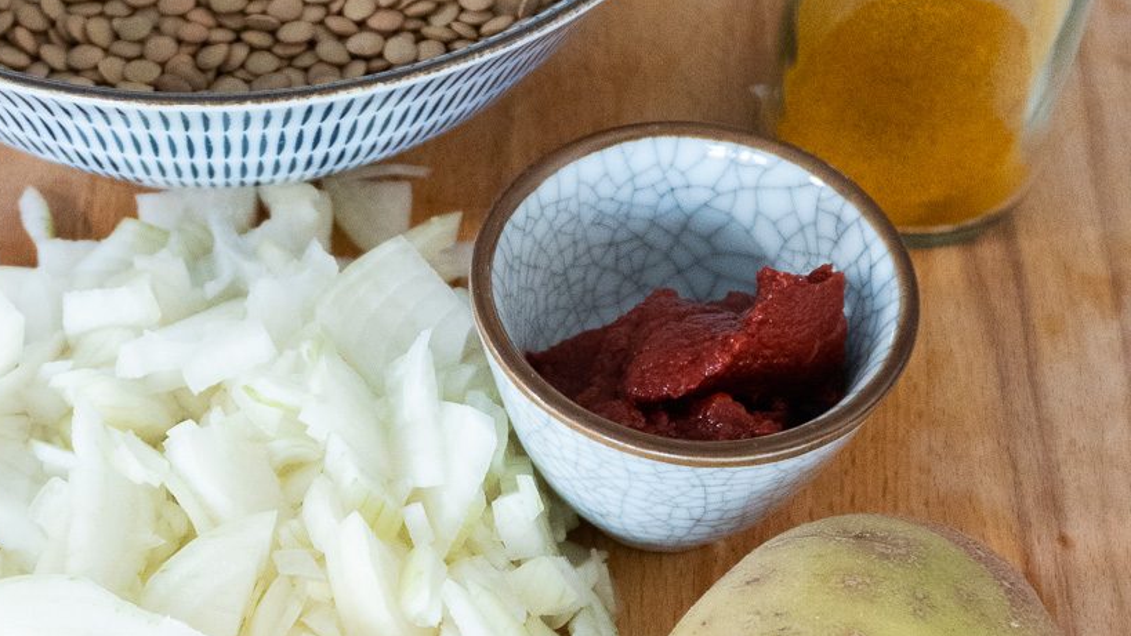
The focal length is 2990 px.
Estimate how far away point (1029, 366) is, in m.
0.564
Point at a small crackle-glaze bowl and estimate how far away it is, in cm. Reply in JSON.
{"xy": [707, 257], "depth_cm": 54.3}
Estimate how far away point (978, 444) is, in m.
0.553
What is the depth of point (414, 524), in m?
0.513
